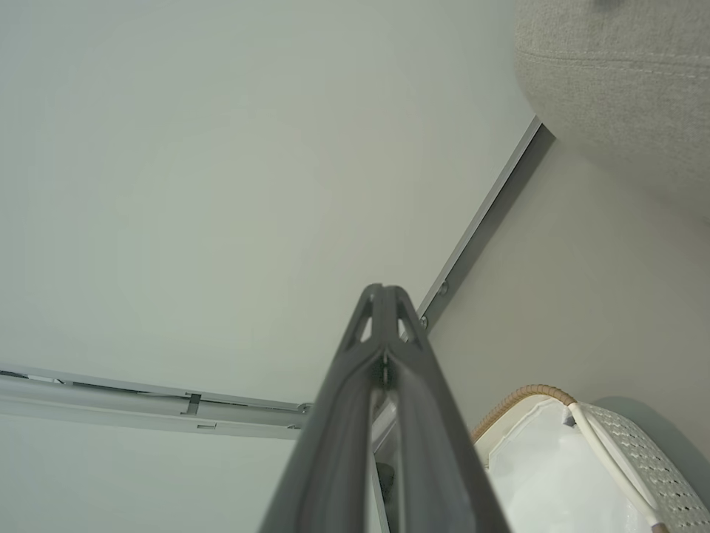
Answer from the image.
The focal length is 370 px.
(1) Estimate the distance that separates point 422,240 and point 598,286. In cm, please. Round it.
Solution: about 31 cm
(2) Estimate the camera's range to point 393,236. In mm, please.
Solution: about 701 mm
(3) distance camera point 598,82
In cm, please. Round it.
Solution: about 22 cm
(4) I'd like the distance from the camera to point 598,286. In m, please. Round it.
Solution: about 0.51 m
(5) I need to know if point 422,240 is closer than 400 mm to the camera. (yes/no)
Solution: no
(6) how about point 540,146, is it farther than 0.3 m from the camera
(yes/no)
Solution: yes
